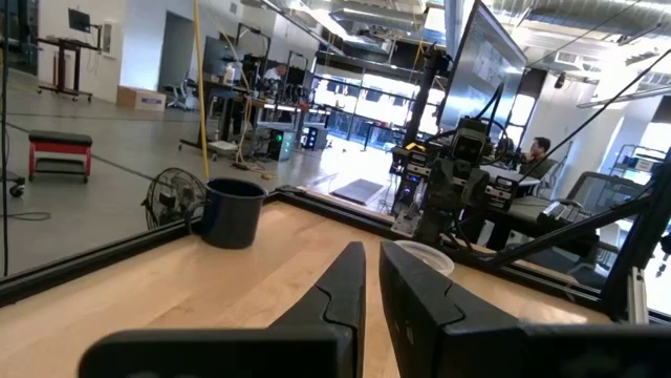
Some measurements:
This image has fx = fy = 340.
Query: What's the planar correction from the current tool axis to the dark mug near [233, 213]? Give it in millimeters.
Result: Left 173 mm and down 152 mm
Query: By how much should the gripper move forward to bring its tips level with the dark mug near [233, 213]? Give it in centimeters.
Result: 38.0 cm
